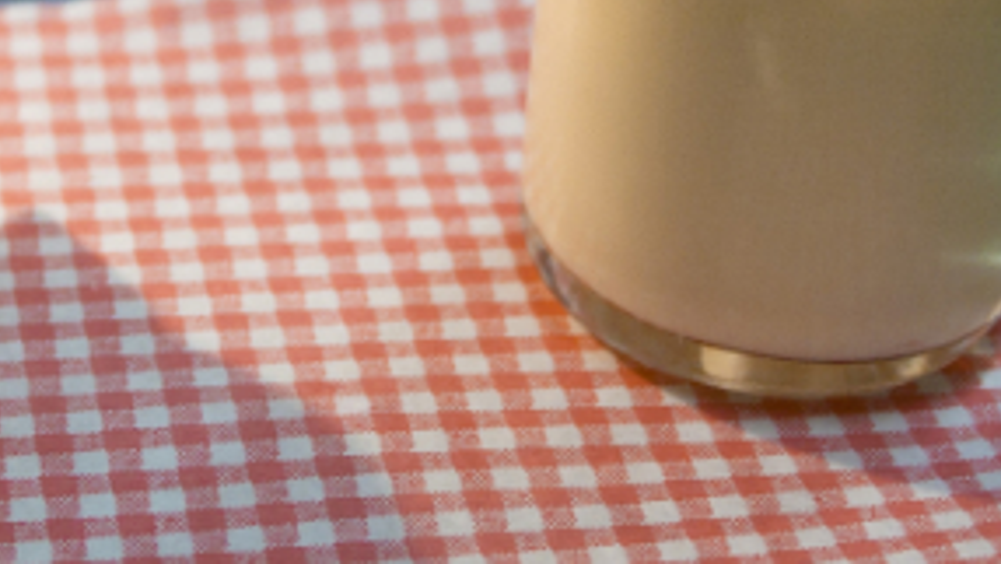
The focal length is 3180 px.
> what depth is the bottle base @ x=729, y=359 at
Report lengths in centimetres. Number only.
33.6
